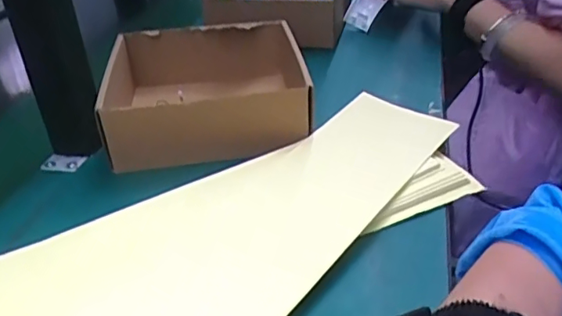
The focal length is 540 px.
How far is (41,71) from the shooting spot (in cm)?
50.3

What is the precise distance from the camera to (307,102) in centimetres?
51.3

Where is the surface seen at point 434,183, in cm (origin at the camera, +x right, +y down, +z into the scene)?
(13.0, 2.2, 45.9)

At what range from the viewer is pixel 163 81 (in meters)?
0.707

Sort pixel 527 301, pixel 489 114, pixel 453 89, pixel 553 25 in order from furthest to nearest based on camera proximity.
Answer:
1. pixel 453 89
2. pixel 489 114
3. pixel 553 25
4. pixel 527 301

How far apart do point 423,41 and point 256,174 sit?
422mm

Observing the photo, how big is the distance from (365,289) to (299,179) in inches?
6.31

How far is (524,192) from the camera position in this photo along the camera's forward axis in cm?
78.7

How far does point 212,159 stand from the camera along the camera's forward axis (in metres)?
0.532

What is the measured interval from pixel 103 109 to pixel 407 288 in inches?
11.93

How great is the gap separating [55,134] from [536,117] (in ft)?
2.058

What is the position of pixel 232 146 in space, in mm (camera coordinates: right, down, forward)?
(-47, -11, 528)

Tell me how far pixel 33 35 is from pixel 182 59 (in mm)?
226

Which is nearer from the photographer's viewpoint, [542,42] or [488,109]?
[542,42]

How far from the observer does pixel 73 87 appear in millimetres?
508

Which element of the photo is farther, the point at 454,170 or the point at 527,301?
the point at 454,170

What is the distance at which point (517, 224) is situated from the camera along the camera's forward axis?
12.50 inches

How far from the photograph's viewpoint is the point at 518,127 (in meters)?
0.766

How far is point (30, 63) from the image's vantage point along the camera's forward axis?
0.502 m

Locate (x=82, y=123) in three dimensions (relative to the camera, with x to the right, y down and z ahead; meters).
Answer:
(-0.193, -0.033, 0.526)

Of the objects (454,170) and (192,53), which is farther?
(192,53)

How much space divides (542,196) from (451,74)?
529mm

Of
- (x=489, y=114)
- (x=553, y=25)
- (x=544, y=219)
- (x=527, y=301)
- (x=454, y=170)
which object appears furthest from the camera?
(x=489, y=114)
